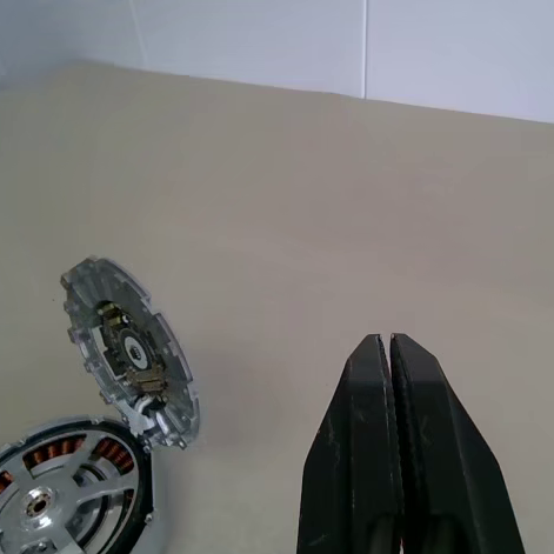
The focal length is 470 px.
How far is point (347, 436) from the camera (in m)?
0.07
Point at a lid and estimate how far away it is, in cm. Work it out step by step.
Pixel: (126, 341)
Edge pixels: (78, 265), (185, 445)
Size in pixels = √((185 - 78)² + (445 - 265)²) = 209 px
True size ≈ 8.7 cm
Distance = focal length × true size / size in pixels = 470 × 8.7 / 209 = 19.6 cm
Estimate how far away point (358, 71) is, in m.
0.63
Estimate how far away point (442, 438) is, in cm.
6.8
